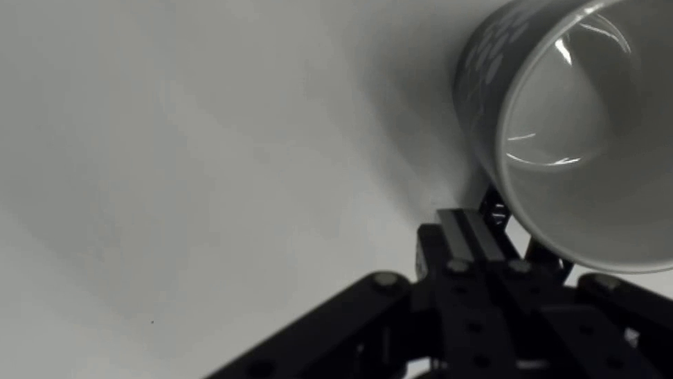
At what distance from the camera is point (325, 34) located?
0.228m

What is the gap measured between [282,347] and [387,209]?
16.0 centimetres

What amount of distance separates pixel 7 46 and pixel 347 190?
0.173 m

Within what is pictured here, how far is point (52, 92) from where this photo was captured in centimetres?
25.3

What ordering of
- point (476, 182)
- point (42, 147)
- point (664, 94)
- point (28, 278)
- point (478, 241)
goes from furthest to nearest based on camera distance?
1. point (28, 278)
2. point (42, 147)
3. point (476, 182)
4. point (664, 94)
5. point (478, 241)

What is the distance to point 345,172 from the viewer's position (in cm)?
24.8

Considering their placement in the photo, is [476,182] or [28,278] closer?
[476,182]

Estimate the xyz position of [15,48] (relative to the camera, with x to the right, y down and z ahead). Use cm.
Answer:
(-15.0, -6.7, 24.8)

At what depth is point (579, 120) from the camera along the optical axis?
0.223 metres

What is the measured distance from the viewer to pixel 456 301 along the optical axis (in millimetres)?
111

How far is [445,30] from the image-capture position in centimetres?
22.1

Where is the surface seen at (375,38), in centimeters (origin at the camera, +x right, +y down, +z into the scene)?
(1.8, -6.8, 22.6)

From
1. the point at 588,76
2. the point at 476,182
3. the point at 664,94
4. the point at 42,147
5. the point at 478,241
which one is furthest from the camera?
the point at 42,147

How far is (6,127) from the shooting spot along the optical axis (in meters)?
0.262

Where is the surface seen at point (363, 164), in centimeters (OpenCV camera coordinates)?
(1.3, -1.2, 24.6)

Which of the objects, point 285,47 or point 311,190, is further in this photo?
point 311,190

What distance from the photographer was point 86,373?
0.306m

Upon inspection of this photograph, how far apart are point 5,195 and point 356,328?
24.7cm

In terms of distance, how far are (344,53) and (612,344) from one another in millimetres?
171

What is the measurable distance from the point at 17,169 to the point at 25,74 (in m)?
0.050

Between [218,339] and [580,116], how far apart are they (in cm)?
22.0

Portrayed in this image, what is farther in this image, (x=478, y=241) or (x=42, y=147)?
(x=42, y=147)

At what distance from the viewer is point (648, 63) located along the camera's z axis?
0.200 m
